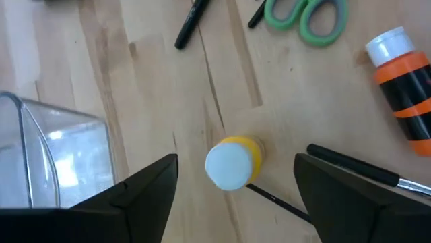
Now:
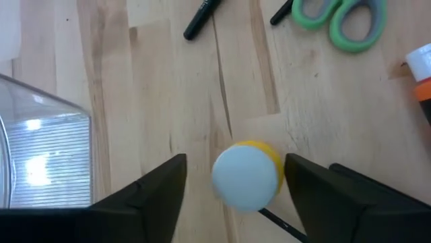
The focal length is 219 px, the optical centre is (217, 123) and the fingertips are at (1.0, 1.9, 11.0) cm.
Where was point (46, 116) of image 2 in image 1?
[69, 126]
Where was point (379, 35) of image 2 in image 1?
[343, 29]
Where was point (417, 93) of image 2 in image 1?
[377, 77]
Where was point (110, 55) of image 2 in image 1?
[116, 69]
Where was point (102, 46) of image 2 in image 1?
[108, 62]
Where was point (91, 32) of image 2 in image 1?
[97, 50]
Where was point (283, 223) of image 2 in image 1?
[270, 196]
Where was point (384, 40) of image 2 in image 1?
[348, 33]
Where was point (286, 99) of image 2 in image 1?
[267, 92]
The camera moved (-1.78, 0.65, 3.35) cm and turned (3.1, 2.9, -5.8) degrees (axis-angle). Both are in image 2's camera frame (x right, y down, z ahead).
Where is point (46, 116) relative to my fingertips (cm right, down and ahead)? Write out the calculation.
Same point in image 1: (69, 126)
Lens distortion: small
Corrected for the turn = (69, 126) rotated by (-3.1, -2.9, 5.8) degrees = (52, 122)
Shift in x = 52 - 46 = 6 px, too small to triangulate
Depth: about 22.3 cm
Right of the camera: about -17.7 cm
Down from the camera: about -0.7 cm
From the fingertips = (right, down, depth) - fingertips = (-17.7, -0.7, 22.3) - (1.0, 1.9, 11.0) = (-18.7, -2.6, 11.3) cm
Is that point where the fingertips would close? no
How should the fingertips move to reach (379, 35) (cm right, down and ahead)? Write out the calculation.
Same point in image 1: (343, 29)
Lens distortion: small
Corrected for the turn = (343, 29) rotated by (-3.1, -2.9, 5.8) degrees = (334, 57)
Shift in x = 334 - 379 = -45 px
Pixels from centre = 334 - 217 = 117 px
Depth = (focal length * move right - pixels from centre * move ahead) / shift = (219 * (-1.78) - 117 * 3.35) / (-45) = (-389.82 - 391.95) / (-45) = -781.77 / (-45) = 17.4 cm
Right of the camera: about 13.1 cm
Down from the camera: about -7.1 cm
From the fingertips = (right, down, depth) - fingertips = (13.1, -7.1, 17.4) - (1.0, 1.9, 11.0) = (12.1, -9.0, 6.4) cm
Is that point where the fingertips would close? no
